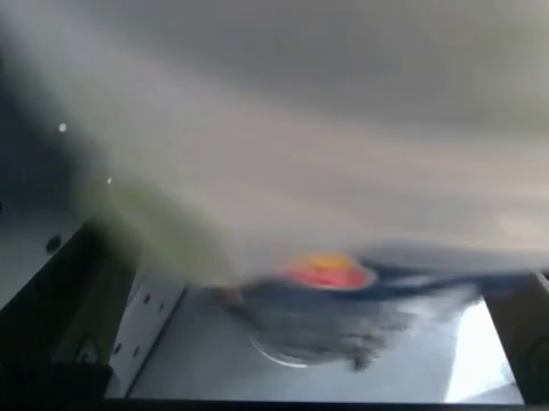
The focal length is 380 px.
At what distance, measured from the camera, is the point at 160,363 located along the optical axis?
18.4 cm

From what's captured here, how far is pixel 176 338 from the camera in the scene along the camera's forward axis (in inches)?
7.48

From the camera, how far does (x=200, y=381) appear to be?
182 mm

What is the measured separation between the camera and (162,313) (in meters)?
0.190

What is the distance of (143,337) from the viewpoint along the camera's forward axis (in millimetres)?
179

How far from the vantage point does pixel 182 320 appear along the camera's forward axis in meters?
0.194

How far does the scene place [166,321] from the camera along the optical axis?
7.57 inches
